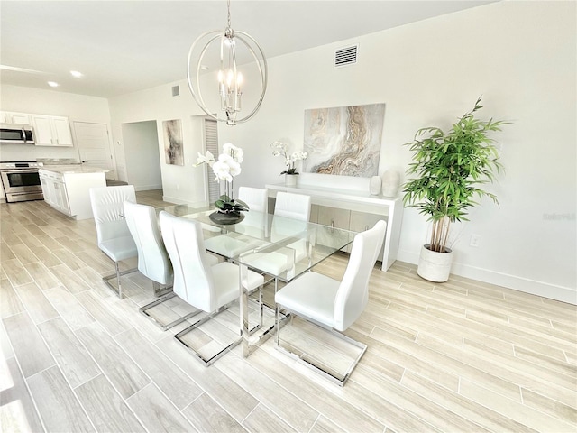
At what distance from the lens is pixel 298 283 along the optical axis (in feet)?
5.89

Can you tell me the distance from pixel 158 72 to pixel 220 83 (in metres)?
3.90

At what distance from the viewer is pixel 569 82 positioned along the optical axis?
2.16 metres

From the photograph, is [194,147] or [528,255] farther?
[194,147]

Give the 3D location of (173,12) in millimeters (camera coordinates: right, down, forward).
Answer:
(-1165, -2069, 2539)

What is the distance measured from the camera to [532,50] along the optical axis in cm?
225

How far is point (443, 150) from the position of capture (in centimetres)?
229

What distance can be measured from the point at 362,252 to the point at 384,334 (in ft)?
3.51

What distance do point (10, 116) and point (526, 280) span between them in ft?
32.1

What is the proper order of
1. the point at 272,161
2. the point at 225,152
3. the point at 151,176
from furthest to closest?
the point at 151,176 > the point at 272,161 > the point at 225,152

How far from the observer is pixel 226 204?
92.2 inches

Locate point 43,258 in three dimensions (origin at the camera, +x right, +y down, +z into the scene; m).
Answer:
(-3.03, 0.52, 3.11)

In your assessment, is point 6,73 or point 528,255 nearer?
point 528,255

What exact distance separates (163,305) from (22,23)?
3.54 metres

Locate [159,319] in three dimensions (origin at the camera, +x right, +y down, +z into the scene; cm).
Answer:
(-106, 85, 206)

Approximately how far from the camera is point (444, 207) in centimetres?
250

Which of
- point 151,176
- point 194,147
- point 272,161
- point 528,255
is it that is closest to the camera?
point 528,255

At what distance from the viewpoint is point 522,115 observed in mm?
2361

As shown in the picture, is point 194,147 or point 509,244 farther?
point 194,147

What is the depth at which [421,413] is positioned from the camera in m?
1.35

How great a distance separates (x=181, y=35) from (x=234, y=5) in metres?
1.09

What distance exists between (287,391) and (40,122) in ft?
27.3

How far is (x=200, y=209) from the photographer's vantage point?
9.68ft
